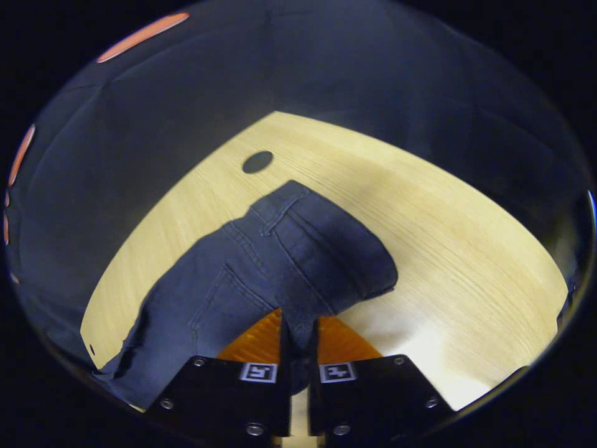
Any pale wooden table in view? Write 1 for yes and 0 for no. 1
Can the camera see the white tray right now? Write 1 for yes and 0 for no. 0
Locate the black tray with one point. I can't tell, because I don't see any black tray.
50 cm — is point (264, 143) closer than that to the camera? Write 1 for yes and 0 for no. 1
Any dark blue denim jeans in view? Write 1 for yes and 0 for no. 1
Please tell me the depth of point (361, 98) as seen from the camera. ~41.0 cm.
